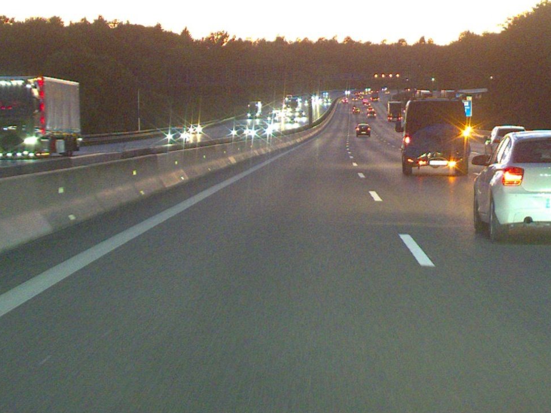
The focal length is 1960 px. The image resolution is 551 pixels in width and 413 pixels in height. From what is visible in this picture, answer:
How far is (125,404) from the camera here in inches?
413

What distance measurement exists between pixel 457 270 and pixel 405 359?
7341 mm

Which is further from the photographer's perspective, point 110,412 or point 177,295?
point 177,295

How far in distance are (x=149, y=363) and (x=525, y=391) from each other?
257 cm

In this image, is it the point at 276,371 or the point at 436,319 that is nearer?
the point at 276,371

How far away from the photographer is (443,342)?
1357 centimetres

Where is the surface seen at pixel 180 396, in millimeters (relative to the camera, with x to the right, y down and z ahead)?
(-526, 1040, 10845)

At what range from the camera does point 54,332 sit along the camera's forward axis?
553 inches

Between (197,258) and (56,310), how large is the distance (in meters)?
5.94

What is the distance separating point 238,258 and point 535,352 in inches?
351

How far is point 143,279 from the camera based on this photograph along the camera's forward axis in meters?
18.6

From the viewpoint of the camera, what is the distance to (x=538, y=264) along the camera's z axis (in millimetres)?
20787

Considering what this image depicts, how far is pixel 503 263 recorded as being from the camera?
21193mm

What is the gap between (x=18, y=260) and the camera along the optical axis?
2099 cm

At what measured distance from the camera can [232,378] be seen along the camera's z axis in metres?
11.6

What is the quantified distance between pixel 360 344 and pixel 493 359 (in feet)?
3.81

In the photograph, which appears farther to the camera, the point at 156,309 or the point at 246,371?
the point at 156,309

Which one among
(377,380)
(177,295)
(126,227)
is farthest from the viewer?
(126,227)

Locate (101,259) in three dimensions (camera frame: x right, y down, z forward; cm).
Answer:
(-187, 57, 2122)

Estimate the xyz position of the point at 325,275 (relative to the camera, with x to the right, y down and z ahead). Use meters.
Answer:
(0.49, 0.68, 19.46)

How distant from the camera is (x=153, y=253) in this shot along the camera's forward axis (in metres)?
22.5

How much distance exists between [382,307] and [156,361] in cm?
403

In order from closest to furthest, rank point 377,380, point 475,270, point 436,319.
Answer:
point 377,380 < point 436,319 < point 475,270
